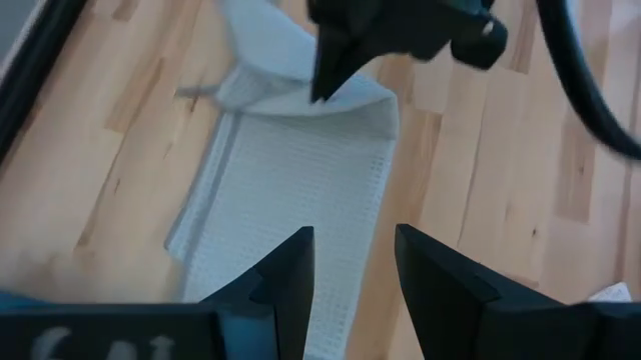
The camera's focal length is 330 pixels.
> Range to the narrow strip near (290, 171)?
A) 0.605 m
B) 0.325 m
B
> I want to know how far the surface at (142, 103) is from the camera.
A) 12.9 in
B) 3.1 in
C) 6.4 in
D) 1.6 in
A
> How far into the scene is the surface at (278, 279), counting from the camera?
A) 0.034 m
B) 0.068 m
B
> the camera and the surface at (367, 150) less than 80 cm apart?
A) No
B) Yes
B
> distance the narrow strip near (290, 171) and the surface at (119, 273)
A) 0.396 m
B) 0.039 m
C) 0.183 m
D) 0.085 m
C
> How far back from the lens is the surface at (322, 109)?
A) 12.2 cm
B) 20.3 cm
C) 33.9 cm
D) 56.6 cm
C
